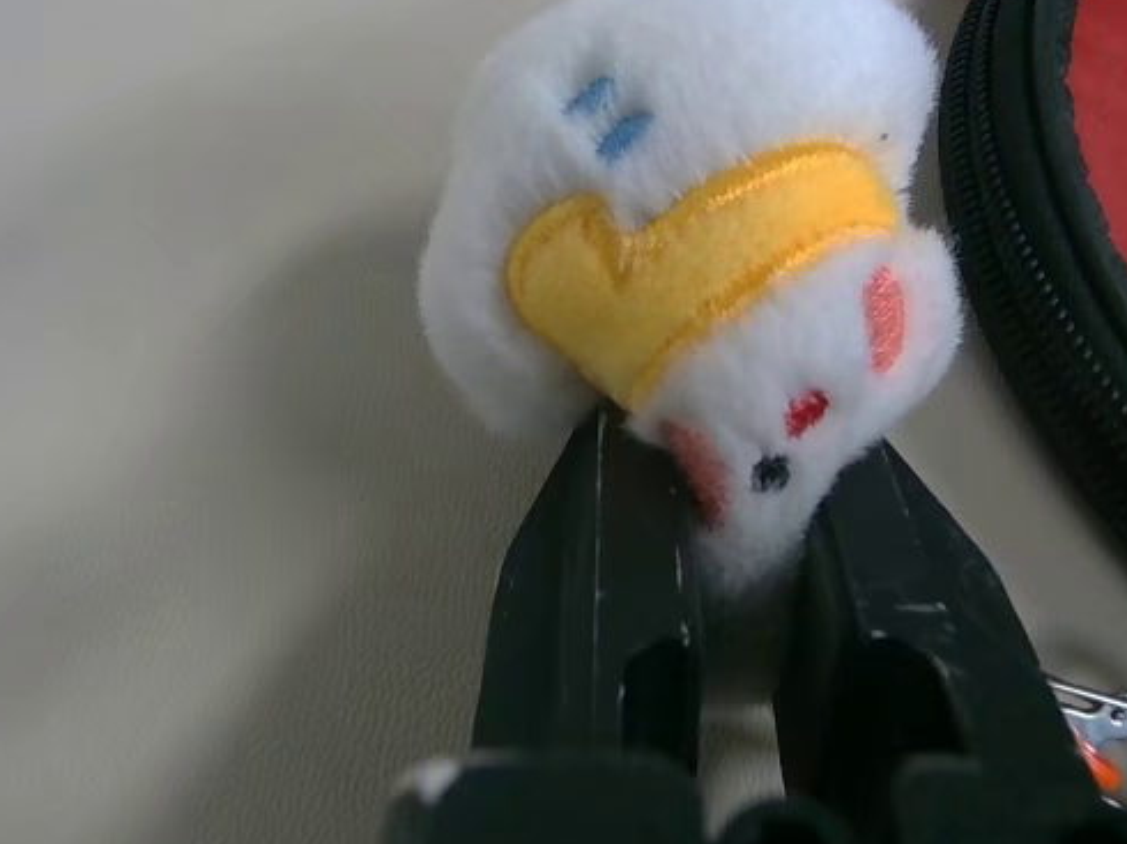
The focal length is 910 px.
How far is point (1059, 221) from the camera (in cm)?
11.2
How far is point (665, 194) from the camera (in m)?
0.068
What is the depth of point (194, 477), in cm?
10.6
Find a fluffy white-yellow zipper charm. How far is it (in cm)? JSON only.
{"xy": [691, 284], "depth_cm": 6.7}
